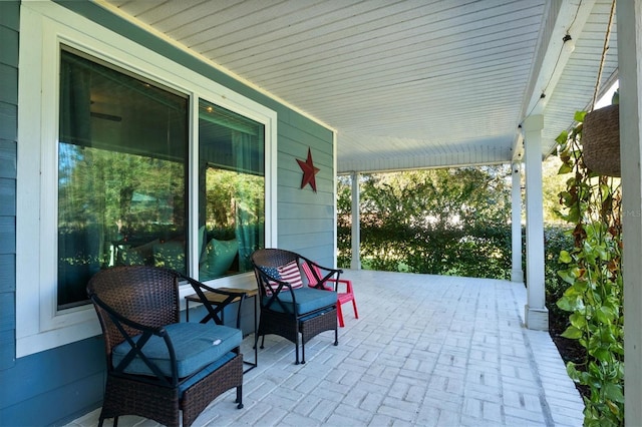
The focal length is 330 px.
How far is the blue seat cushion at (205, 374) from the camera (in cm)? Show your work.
Edges: (178, 390), (233, 352)
Actual size ~ 36.5 cm
Size in pixels = sqrt((233 - 178)**2 + (390 - 352)**2) = 67 px
Depth = focal length * actual size / size in pixels = 330 * 36.5 / 67 = 179.8 cm
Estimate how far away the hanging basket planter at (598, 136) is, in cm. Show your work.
Edges: (608, 105), (610, 176)
Actual size ~ 24.2 cm
Size in pixels = sqrt((610 - 608)**2 + (176 - 105)**2) = 71 px
Depth = focal length * actual size / size in pixels = 330 * 24.2 / 71 = 112.5 cm
